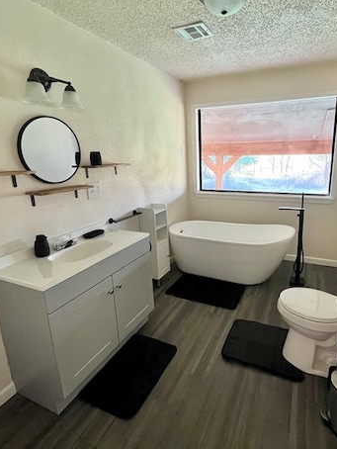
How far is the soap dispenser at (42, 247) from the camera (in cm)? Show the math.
Opposite edges: (42, 234), (42, 257)
Real size ≈ 16.3 cm
Size in pixels = 257 - 234 = 23 px
Focal length ≈ 250 px
Distance from the camera = focal length * real size / size in pixels = 250 * 16.3 / 23 = 177.2 cm
